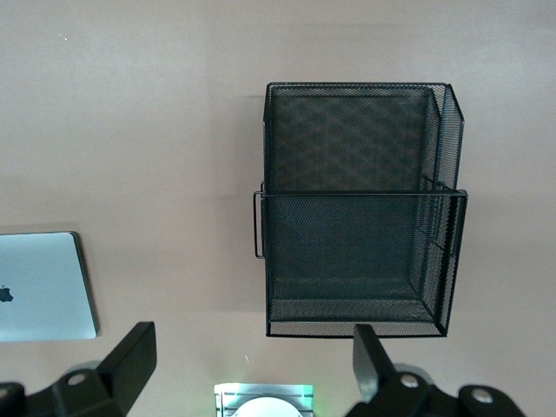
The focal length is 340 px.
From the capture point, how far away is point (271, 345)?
63.9 centimetres

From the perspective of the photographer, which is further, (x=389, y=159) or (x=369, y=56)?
(x=389, y=159)

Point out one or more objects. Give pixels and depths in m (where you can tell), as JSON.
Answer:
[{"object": "closed silver laptop", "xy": [43, 286], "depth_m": 0.601}, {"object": "black wire-mesh basket", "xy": [356, 88]}]

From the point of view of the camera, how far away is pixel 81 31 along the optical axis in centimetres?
49.8

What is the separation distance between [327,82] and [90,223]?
0.459 m

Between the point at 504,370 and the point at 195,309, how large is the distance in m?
0.602

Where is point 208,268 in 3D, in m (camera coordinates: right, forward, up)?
(-0.128, 0.598, -0.103)

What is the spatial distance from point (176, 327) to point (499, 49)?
2.324 ft

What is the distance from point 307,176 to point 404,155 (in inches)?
6.24

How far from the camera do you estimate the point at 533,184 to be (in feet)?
1.789

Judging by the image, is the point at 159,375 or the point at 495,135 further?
the point at 159,375

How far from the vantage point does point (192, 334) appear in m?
0.636

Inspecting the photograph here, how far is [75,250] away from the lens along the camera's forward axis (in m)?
0.582

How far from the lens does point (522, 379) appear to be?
2.122 ft

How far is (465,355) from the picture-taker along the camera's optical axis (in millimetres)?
636

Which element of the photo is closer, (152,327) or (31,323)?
(152,327)

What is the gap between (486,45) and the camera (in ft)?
1.615

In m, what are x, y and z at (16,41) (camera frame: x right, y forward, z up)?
(-0.398, 0.503, 0.254)
